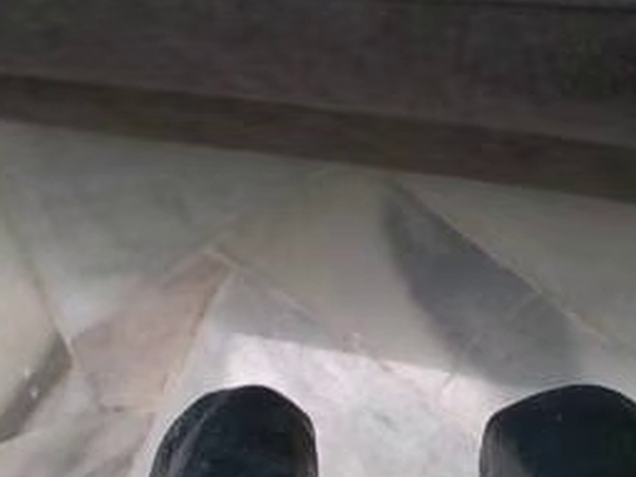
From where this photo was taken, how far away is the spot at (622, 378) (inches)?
Close to 25.9 inches.
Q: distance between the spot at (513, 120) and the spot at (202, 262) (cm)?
Around 36.5 centimetres, point to point.
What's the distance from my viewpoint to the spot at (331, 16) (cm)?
I'd estimate 39.8 centimetres.
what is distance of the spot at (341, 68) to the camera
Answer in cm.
About 43.2 centimetres.
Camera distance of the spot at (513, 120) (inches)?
17.4 inches, roughly.
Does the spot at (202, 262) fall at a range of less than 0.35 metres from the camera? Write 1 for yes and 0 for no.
0
